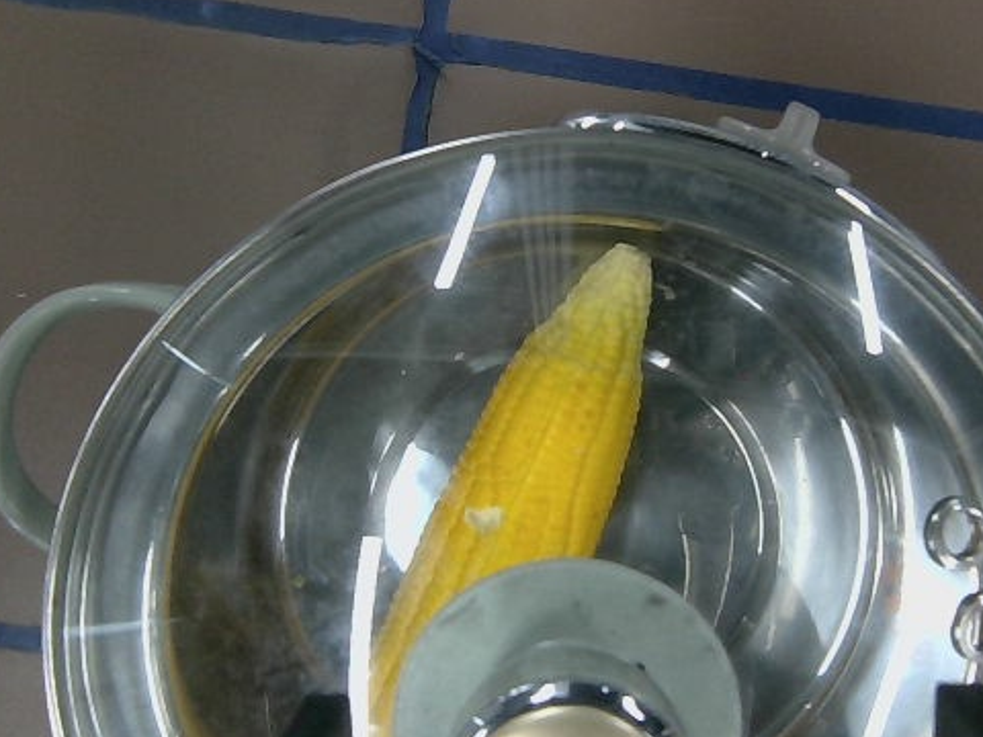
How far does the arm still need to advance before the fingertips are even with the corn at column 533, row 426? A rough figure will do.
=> Looks like 10 cm.
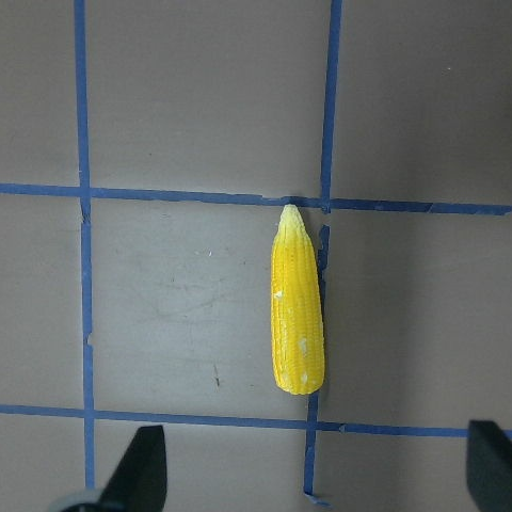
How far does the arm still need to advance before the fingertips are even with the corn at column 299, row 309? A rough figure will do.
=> Looks like 30 cm.
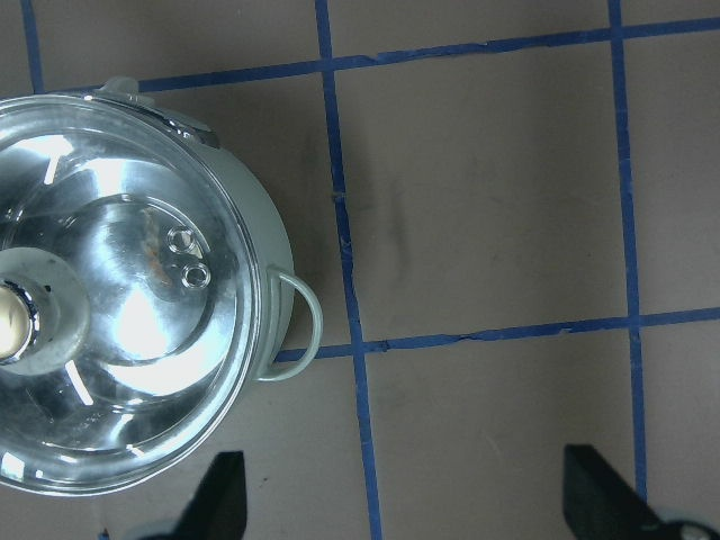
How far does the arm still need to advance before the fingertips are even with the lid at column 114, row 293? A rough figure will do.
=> Looks like 25 cm.
